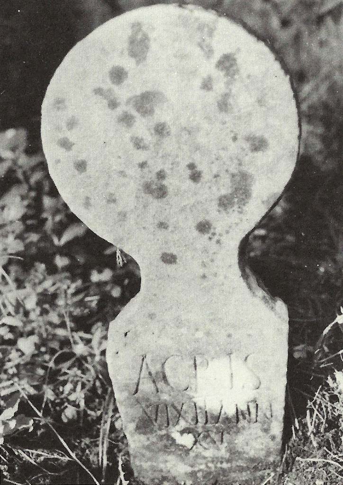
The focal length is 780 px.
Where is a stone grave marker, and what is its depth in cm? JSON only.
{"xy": [184, 222], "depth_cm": 91.6}
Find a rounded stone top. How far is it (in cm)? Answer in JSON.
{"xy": [169, 130], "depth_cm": 87.0}
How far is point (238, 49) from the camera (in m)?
0.832
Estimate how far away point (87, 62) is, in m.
0.854
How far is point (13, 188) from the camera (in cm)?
121.0
